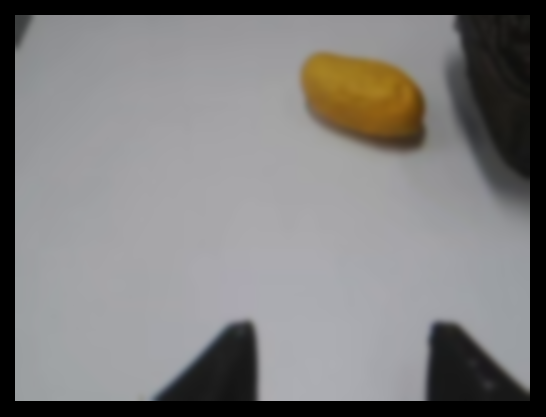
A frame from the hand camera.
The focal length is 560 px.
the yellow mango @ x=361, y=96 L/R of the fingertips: right
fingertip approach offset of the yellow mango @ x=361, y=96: 36 centimeters
